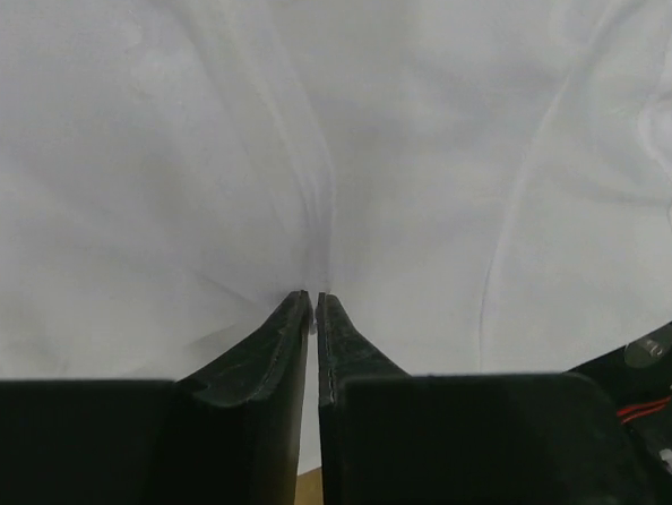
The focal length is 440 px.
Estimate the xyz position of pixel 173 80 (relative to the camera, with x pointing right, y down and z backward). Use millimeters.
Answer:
(-52, -55, -140)

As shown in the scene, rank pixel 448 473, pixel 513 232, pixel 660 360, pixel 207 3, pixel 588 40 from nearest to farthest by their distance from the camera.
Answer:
1. pixel 448 473
2. pixel 207 3
3. pixel 588 40
4. pixel 513 232
5. pixel 660 360

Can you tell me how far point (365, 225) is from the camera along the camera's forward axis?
177 millimetres

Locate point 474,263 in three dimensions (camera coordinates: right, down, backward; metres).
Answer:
(0.061, 0.005, -0.196)

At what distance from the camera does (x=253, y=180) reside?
0.160 metres

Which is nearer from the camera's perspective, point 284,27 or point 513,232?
point 284,27

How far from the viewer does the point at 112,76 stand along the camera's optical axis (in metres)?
0.136

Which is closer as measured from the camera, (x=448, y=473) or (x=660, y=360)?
(x=448, y=473)

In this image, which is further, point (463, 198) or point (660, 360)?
point (660, 360)

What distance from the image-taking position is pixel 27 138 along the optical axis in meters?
0.138

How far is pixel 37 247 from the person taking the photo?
0.154m

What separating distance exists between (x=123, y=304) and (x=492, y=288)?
0.519 ft

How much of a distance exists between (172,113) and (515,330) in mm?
182

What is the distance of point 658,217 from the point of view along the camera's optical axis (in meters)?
0.203

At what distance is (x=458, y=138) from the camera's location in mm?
169

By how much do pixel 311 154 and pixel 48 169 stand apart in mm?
88

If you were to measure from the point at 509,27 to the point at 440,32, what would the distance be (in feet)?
0.085

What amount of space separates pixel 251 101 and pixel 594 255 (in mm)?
170

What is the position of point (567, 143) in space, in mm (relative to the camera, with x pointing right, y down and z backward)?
(94, -44, -179)

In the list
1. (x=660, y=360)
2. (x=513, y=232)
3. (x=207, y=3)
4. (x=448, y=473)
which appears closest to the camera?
(x=448, y=473)

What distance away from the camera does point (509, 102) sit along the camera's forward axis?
0.167 m

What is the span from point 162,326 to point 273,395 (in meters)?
0.127

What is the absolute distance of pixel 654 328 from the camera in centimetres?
23.4
